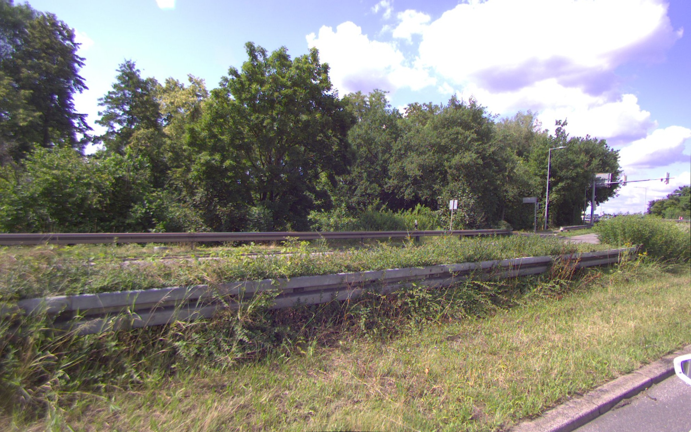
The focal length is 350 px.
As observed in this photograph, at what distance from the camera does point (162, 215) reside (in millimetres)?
16953

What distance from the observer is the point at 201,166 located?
50.4 feet

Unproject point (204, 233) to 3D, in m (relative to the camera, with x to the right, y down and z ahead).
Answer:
(-5.41, 0.53, 13.33)

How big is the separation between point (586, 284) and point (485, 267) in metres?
2.72

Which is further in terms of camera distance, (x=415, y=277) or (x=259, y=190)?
(x=259, y=190)

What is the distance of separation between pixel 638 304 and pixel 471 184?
21.6m

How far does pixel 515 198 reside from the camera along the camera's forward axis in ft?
119

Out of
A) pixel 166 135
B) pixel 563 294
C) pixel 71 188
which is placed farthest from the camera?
pixel 166 135

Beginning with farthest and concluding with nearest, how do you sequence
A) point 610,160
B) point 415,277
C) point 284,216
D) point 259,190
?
1. point 610,160
2. point 284,216
3. point 259,190
4. point 415,277

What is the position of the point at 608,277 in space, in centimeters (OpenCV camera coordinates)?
(527, 113, 716)

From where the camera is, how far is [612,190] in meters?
48.6

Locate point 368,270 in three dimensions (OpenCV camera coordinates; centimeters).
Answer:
(24, 59, 417)

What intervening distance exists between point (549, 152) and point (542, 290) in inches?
1622

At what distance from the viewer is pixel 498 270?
533 centimetres

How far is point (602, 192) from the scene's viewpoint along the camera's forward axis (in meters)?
50.5

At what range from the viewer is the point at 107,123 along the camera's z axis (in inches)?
1242

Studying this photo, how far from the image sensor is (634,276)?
7.58 m

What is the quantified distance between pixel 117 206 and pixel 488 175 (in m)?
24.2

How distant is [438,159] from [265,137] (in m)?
15.8

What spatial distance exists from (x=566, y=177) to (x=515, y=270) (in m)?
39.5

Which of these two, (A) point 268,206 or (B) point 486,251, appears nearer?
(B) point 486,251

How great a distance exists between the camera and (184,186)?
15813 mm

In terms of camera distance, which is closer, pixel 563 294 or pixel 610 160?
pixel 563 294
